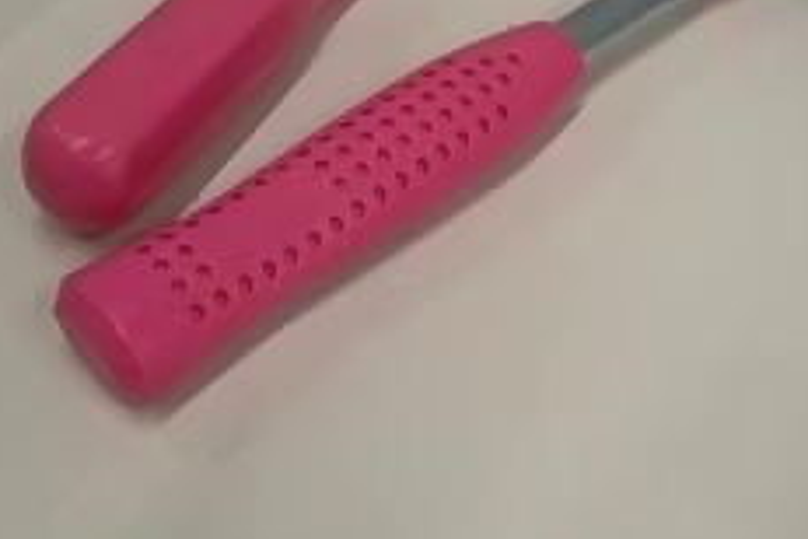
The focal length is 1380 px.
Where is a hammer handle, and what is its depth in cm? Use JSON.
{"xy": [166, 302], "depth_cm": 20.0}
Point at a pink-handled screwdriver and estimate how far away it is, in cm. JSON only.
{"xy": [211, 47], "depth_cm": 22.7}
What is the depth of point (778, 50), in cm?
24.2
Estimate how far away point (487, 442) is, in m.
0.197
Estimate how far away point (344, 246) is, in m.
0.210
